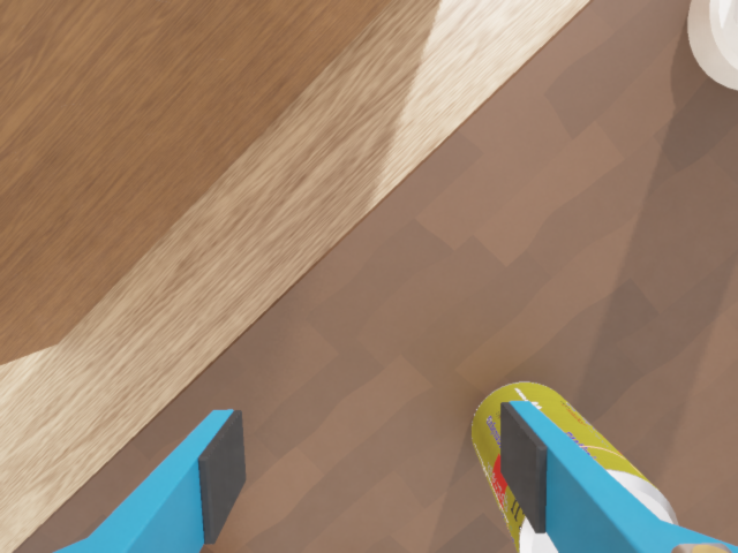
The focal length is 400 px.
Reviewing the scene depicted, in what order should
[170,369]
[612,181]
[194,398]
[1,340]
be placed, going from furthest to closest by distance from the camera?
[170,369] > [1,340] > [194,398] > [612,181]

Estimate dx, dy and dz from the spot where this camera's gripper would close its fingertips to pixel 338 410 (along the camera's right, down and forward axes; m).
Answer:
(-0.023, 0.060, 0.198)

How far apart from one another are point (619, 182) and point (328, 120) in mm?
746

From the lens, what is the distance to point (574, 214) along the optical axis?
0.271 meters

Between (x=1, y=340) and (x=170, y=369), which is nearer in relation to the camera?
(x=1, y=340)

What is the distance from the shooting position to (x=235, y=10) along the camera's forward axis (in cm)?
52.3

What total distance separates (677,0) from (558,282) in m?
0.191

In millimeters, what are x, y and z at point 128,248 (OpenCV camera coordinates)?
(-517, -61, 858)

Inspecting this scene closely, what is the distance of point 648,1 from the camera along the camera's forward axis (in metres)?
0.251

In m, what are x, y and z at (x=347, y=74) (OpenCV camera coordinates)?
(-0.047, -0.450, 0.888)

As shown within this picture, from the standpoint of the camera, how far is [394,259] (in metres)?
0.278

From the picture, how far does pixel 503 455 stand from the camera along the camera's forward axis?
9.4cm

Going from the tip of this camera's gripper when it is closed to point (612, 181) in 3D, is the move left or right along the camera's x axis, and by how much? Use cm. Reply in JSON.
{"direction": "right", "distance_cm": 16.2}

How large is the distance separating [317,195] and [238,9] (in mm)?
436

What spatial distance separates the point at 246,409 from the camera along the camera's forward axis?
297 mm

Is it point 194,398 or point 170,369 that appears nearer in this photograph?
point 194,398

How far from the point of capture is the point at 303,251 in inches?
37.19

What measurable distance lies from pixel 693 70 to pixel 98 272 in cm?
98.2

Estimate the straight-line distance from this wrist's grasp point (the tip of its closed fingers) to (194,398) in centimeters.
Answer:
24.5

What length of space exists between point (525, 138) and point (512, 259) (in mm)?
81

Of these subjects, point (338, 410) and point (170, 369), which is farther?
point (170, 369)

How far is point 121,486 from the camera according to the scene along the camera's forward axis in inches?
12.14

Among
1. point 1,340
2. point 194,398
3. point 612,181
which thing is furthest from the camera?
point 1,340

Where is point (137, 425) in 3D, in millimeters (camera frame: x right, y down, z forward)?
(-590, 381, 1018)

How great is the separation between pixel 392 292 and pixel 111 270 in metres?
0.839

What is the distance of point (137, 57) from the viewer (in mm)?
461
